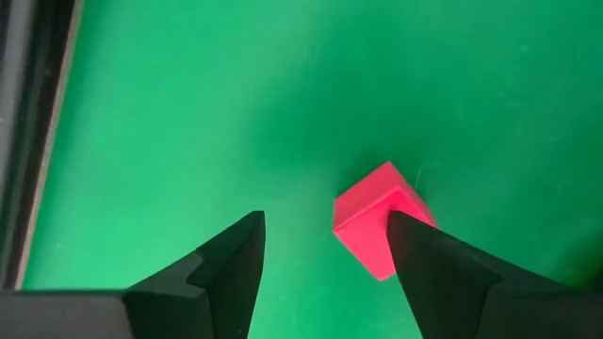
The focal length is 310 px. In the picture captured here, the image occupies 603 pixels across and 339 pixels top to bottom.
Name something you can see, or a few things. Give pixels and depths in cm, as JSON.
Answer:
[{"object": "red block", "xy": [382, 231], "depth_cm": 11.2}]

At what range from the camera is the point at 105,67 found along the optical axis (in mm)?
131

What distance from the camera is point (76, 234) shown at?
167 mm

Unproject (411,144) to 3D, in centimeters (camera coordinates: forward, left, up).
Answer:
(12.4, -4.4, 1.1)

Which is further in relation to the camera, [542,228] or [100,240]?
[100,240]

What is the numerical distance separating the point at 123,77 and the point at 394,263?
13.5cm

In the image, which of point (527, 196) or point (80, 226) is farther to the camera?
point (80, 226)

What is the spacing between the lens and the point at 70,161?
150mm

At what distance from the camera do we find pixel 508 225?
0.13 m

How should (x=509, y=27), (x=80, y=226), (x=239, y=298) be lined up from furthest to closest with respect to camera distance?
(x=80, y=226), (x=509, y=27), (x=239, y=298)

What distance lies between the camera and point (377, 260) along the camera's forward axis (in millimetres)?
117

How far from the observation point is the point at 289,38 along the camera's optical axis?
11.7cm

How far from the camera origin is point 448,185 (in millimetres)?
128

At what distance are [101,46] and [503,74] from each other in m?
0.16

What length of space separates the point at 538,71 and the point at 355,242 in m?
0.09

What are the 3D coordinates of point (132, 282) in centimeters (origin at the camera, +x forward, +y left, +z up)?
(17.4, 9.9, -6.4)

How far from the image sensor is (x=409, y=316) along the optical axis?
0.506 ft

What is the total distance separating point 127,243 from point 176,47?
0.352 ft
